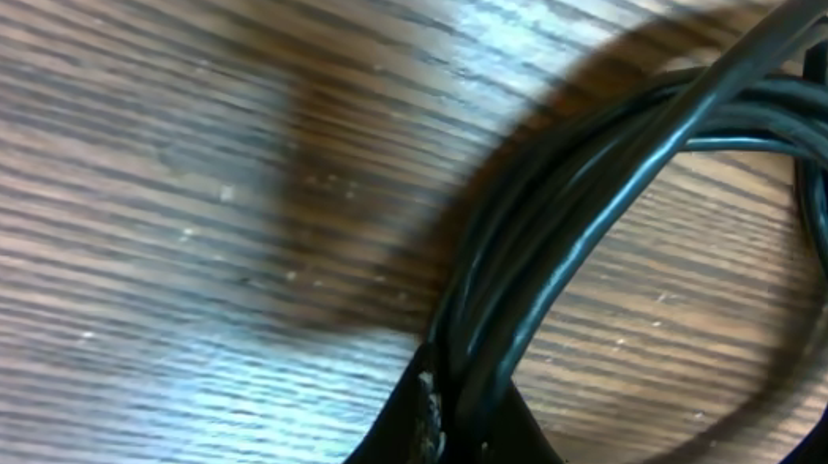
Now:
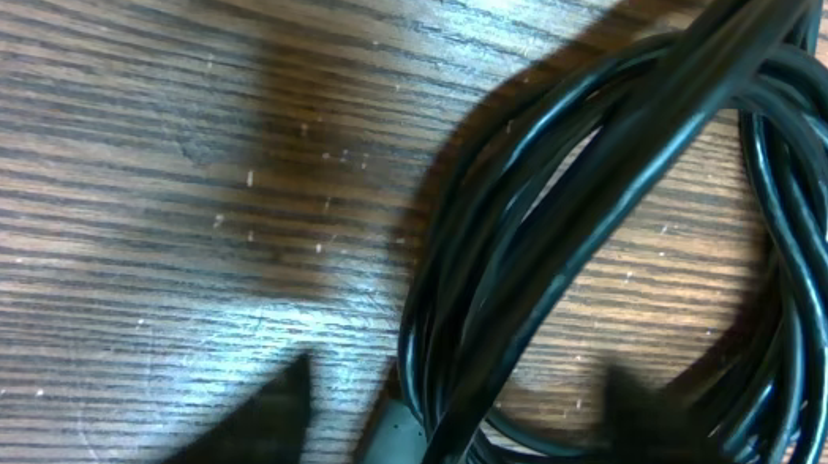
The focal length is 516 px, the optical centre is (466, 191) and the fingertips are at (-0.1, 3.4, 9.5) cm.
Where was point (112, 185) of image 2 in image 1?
[79, 184]
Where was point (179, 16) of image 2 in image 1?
[177, 17]
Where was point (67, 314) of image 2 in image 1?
[4, 318]
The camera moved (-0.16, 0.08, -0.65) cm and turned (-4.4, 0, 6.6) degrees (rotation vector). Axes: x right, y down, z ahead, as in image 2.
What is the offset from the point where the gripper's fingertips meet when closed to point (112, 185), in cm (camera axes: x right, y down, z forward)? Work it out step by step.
In image 1: (79, 184)
Lens distortion: small
Without the rotation = (79, 184) rotated by (4.4, 0, -6.6) degrees = (78, 189)
Shift in x = 78 − 112 = -34 px
Pixels from centre = 78 − 466 = -388 px
Depth = (focal length × move right − pixels from centre × move ahead) ÷ shift = (516 × (-0.16) − (-388) × (-0.65)) ÷ (-34) = (-82.56 − 252.2) ÷ (-34) = -334.76 ÷ (-34) = 9.8 cm
Right of the camera = (x − centre x) × depth ÷ focal length = (112 − 466) × 9.8 ÷ 516 = -6.7 cm
Down from the camera = (y − centre y) × depth ÷ focal length = (185 − 191) × 9.8 ÷ 516 = -0.1 cm
From the fingertips = (right, down, depth) − fingertips = (-6.7, -0.1, 9.8) − (-0.1, 3.4, 9.5) = (-6.6, -3.5, 0.3) cm
Between the fingers? no
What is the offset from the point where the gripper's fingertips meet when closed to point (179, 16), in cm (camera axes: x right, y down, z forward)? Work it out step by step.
In image 1: (177, 17)
Lens distortion: small
Without the rotation = (177, 17) rotated by (4.4, 0, -6.6) degrees = (148, 8)
Shift in x = 148 − 179 = -31 px
Pixels from centre = 148 − 466 = -318 px
Depth = (focal length × move right − pixels from centre × move ahead) ÷ shift = (516 × (-0.16) − (-318) × (-0.65)) ÷ (-31) = (-82.56 − 206.7) ÷ (-31) = -289.26 ÷ (-31) = 9.3 cm
Right of the camera = (x − centre x) × depth ÷ focal length = (179 − 466) × 9.3 ÷ 516 = -5.2 cm
Down from the camera = (y − centre y) × depth ÷ focal length = (16 − 191) × 9.3 ÷ 516 = -3.2 cm
From the fingertips = (right, down, depth) − fingertips = (-5.2, -3.2, 9.3) − (-0.1, 3.4, 9.5) = (-5.1, -6.6, -0.2) cm
Between the fingers? no
